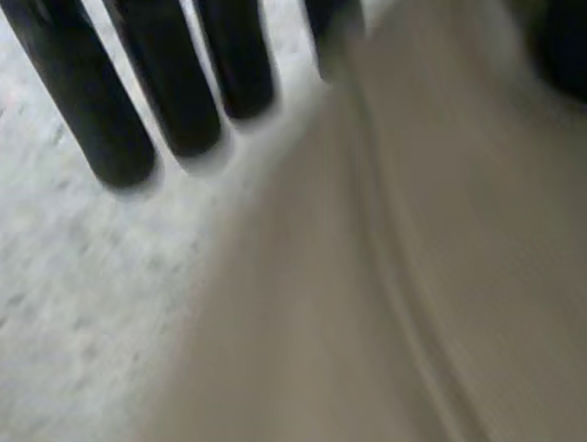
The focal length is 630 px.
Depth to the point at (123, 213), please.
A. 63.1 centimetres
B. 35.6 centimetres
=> A
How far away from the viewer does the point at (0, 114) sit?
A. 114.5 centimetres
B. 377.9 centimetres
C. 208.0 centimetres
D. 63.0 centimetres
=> D
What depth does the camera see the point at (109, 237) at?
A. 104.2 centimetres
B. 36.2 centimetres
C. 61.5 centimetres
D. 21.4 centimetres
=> C
